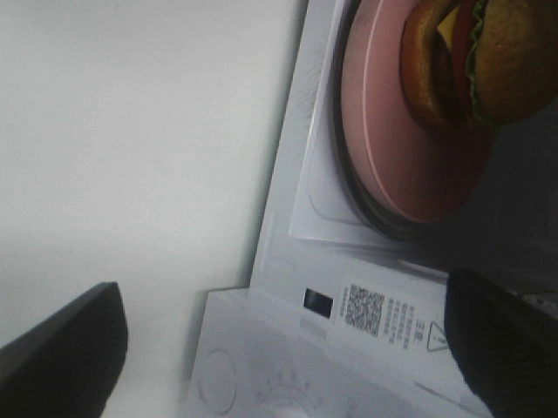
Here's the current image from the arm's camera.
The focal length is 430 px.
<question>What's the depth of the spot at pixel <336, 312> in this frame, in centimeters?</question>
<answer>Approx. 22.0 centimeters</answer>
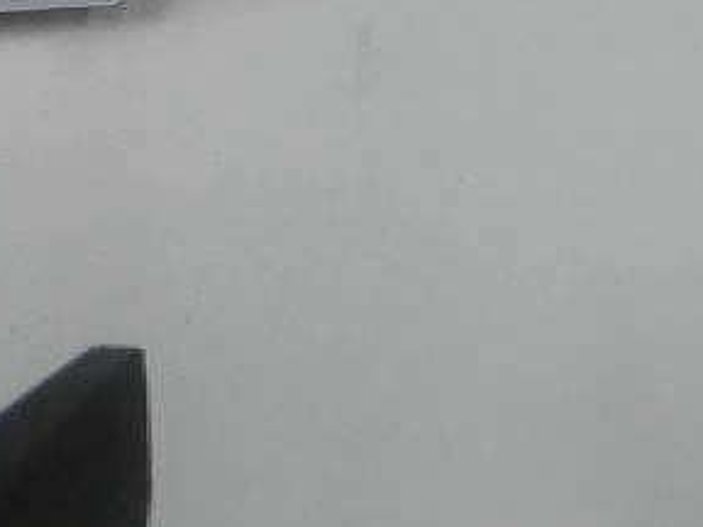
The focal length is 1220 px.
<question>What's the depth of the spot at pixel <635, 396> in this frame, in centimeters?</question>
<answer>Approx. 40.2 centimeters</answer>
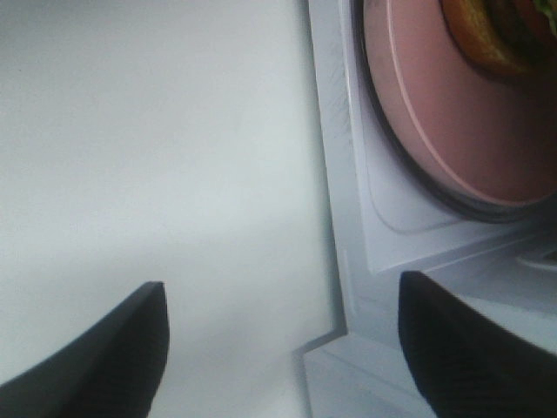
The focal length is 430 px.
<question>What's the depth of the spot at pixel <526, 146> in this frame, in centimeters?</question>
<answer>Approx. 27.5 centimeters</answer>
